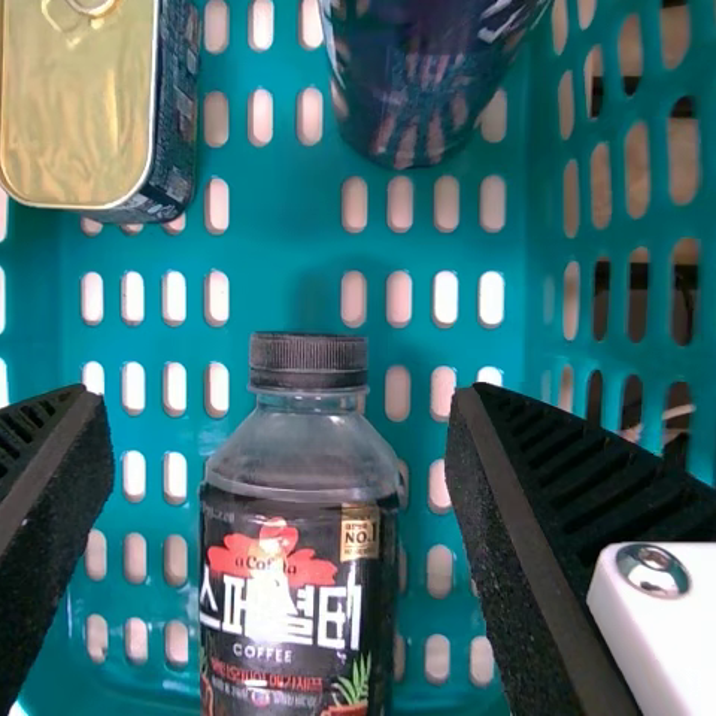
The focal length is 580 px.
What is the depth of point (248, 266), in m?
0.24
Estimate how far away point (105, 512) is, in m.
0.25
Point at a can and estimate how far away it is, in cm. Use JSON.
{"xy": [416, 75], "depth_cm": 13.9}
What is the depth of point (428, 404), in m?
0.23
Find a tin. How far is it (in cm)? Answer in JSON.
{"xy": [72, 106], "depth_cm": 19.2}
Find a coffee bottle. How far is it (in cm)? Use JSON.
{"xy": [302, 589], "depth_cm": 16.9}
